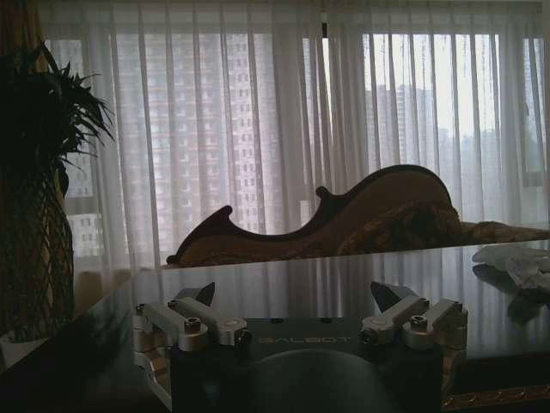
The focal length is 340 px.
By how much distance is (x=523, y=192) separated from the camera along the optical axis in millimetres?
2754

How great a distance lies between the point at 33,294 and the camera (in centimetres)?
175.6

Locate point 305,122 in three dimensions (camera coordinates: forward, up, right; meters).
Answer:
(2.509, 0.652, 0.219)

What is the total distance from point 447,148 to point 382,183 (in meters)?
1.059

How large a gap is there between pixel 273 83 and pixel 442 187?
136.2 cm

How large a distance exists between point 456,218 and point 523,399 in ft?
5.583

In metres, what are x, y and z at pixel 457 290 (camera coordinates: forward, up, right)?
(0.444, -0.105, 0.240)

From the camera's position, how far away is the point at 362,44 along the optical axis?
256.9 cm

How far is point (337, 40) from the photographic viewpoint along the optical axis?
254.4 centimetres

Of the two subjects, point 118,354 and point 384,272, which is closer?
point 118,354

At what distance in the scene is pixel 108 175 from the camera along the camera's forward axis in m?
2.366

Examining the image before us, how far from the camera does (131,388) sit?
0.821ft

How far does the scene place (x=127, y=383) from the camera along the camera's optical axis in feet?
0.848

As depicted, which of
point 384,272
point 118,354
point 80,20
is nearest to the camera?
point 118,354

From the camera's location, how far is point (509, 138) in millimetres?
2721

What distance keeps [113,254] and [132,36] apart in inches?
60.22

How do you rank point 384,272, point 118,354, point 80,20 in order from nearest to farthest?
point 118,354 < point 384,272 < point 80,20

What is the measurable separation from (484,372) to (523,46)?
3394mm

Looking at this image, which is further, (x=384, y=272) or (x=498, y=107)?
(x=498, y=107)

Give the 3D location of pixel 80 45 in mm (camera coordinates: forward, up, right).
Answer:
(2307, 1137, -1345)

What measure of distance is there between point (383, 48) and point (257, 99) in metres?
1.068

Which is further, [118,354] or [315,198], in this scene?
[315,198]

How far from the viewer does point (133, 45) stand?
2.343 meters
